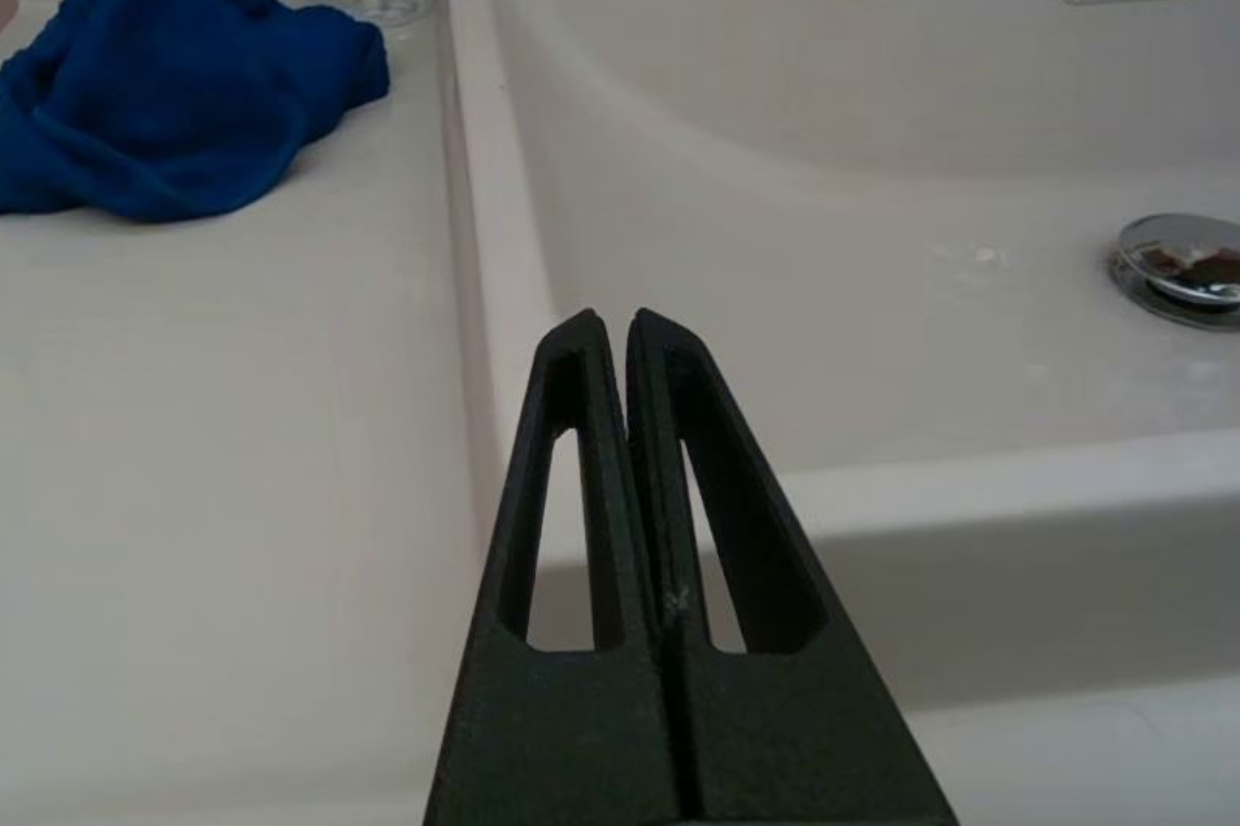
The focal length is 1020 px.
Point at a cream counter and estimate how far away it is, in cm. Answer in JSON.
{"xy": [0, 486], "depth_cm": 25.6}
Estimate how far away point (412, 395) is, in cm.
27.7
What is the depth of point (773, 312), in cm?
39.8
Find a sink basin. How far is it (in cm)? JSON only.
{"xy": [930, 128], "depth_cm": 46.8}
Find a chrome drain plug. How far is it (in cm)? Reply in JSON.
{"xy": [1205, 267], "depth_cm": 41.0}
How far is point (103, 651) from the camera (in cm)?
21.8
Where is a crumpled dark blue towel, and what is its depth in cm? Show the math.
Position in the image: (163, 67)
Edge pixels: (58, 7), (263, 194)
Span in pixels = sqrt((263 - 58)^2 + (194 - 7)^2) = 277 px
Real span: about 9.4 cm
Distance from the camera = focal length * real span / span in pixels = 1020 * 9.4 / 277 = 34.6 cm
